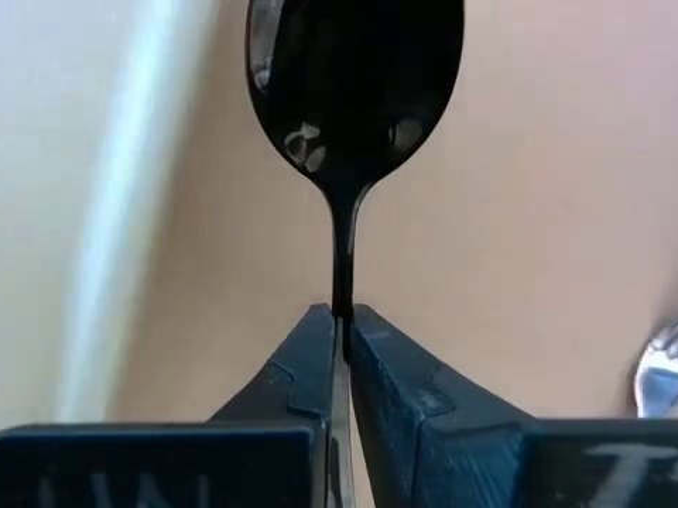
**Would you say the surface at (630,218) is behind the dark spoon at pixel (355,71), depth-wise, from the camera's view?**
Yes.

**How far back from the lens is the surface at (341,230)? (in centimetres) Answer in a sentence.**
The distance from the camera to the surface at (341,230) is 10.2 cm.

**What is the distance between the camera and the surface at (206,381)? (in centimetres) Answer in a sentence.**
The surface at (206,381) sits 14.8 cm from the camera.

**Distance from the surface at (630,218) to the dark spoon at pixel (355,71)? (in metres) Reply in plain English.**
Straight-line distance, the dark spoon at pixel (355,71) to the surface at (630,218): 0.135 m.

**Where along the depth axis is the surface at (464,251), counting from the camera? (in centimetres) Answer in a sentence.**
The surface at (464,251) has a depth from the camera of 16.8 cm.

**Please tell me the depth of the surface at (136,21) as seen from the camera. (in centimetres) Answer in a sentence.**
Seen from the camera, the surface at (136,21) lies at a depth of 11.7 cm.

